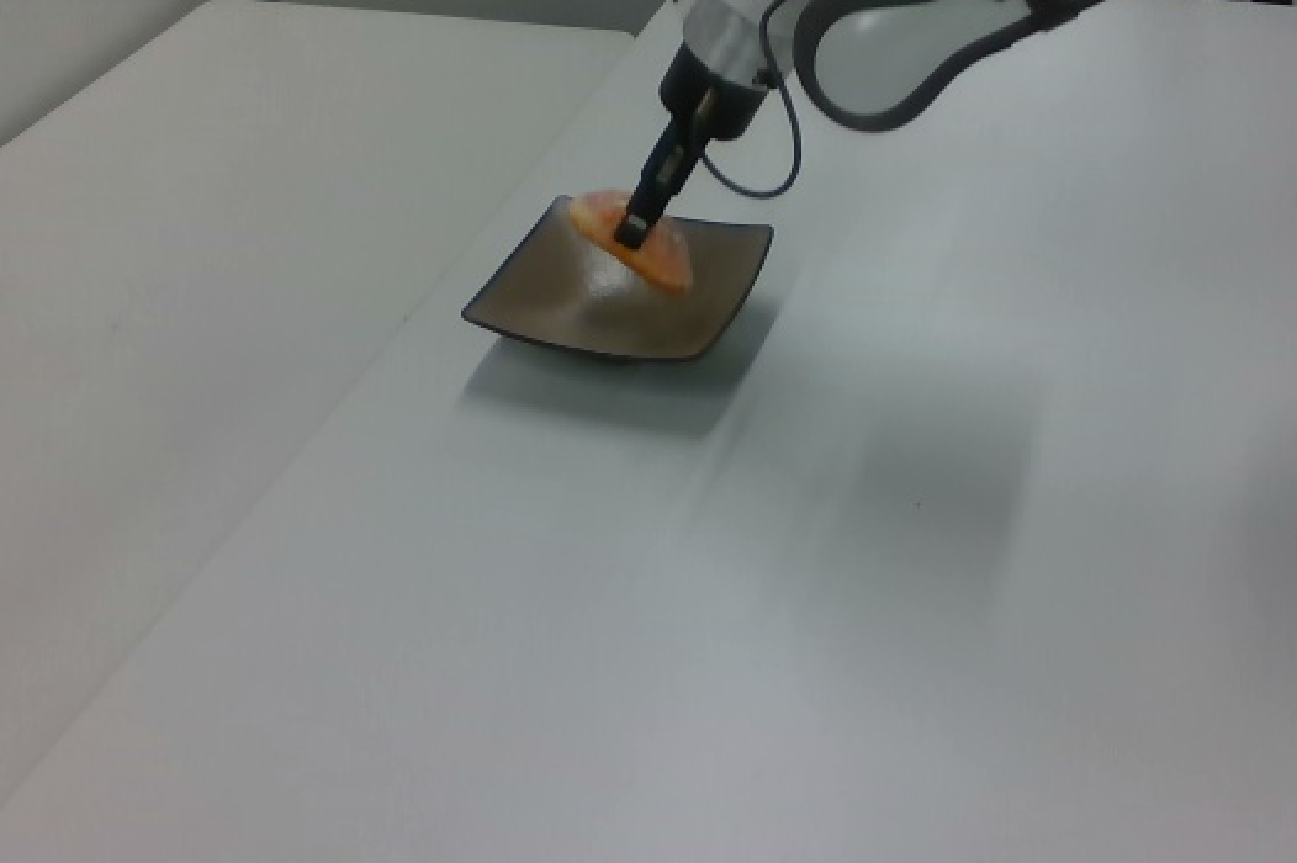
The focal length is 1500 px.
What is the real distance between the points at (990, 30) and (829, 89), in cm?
10.5
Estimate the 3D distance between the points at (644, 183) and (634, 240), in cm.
8.0
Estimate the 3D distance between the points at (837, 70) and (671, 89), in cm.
19.4
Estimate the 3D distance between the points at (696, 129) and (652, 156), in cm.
5.4
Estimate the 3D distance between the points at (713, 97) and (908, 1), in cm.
20.5
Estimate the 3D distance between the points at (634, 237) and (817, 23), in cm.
29.1
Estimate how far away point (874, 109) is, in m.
0.961
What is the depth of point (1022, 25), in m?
0.917
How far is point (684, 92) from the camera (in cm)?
110.9
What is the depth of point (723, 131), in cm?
112.1
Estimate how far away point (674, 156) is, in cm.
113.0
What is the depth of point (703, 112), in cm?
110.9
